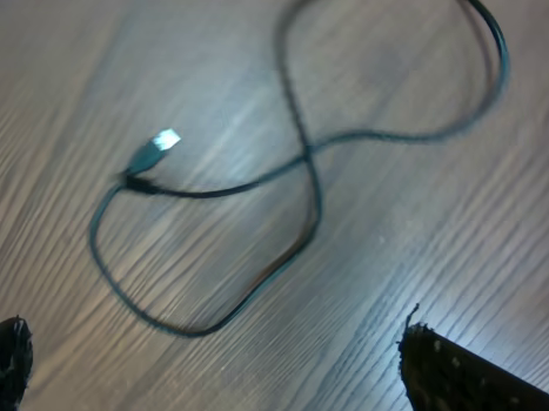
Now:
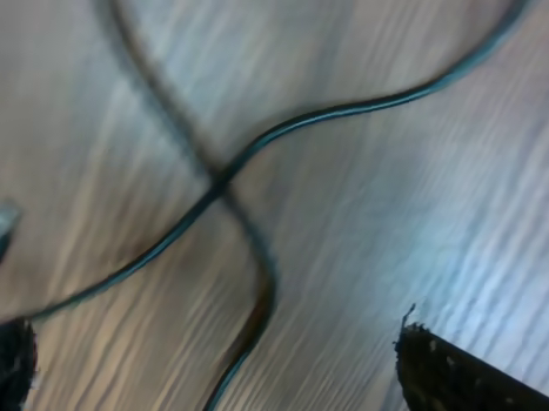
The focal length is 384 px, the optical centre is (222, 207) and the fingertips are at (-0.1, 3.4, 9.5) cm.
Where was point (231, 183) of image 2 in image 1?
[312, 155]
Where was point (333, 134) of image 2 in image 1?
[375, 148]
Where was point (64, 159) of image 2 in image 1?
[218, 116]
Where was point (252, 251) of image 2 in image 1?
[310, 200]
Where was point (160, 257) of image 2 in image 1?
[254, 190]
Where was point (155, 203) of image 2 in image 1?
[261, 158]
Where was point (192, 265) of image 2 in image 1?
[269, 202]
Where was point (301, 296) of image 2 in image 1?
[329, 239]
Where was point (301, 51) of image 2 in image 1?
[373, 98]
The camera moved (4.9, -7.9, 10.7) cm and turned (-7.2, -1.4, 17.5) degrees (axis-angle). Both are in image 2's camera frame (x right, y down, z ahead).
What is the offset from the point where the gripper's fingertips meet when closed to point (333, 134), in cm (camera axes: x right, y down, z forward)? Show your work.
Same point in image 1: (375, 148)
Lens distortion: small
Without the rotation = (375, 148) rotated by (7.2, 1.4, -17.5) degrees = (358, 50)
Shift in y = 50 - 134 = -84 px
Pixels from centre = 50 - 207 = -157 px
Depth = (focal length · move down - pixels from centre · move ahead) / shift = (384 · (-7.9) - (-157) · 10.7) / (-84) = (-3033.6 - (-1679.9)) / (-84) = -1353.7 / (-84) = 16.1 cm
Right of the camera = (x - centre x) · depth / focal length = (333 - 222) · 16.1 / 384 = 4.7 cm
Down from the camera = (y - centre y) · depth / focal length = (134 - 207) · 16.1 / 384 = -3.1 cm
Offset = (right, down, depth) - fingertips = (4.7, -3.1, 16.1) - (-0.1, 3.4, 9.5) = (4.8, -6.5, 6.6) cm
Between the fingers? no
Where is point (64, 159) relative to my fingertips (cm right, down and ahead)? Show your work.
Same point in image 1: (218, 116)
Lens distortion: small
Without the rotation = (218, 116) rotated by (7.2, 1.4, -17.5) degrees = (192, 68)
Shift in x = 192 - 64 = 128 px
Pixels from centre = 192 - 222 = -30 px
Depth = (focal length · move right - pixels from centre · move ahead) / shift = (384 · 4.9 - (-30) · 10.7) / 128 = (1881.6 - (-321)) / 128 = 2202.6 / 128 = 17.2 cm
Right of the camera = (x - centre x) · depth / focal length = (64 - 222) · 17.2 / 384 = -7.1 cm
Down from the camera = (y - centre y) · depth / focal length = (159 - 207) · 17.2 / 384 = -2.1 cm
Offset = (right, down, depth) - fingertips = (-7.1, -2.1, 17.2) - (-0.1, 3.4, 9.5) = (-7.0, -5.5, 7.7) cm
Between the fingers? no
